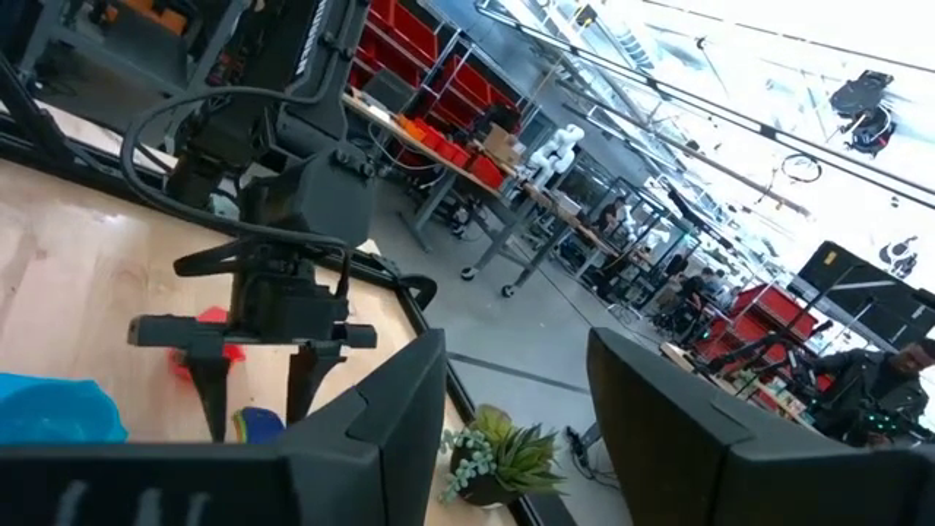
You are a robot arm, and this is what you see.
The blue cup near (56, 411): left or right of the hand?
left
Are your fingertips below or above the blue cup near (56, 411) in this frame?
above
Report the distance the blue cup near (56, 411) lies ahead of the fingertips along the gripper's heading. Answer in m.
0.163
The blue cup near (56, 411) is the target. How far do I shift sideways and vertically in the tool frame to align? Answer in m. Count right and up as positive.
(-0.289, -0.146)
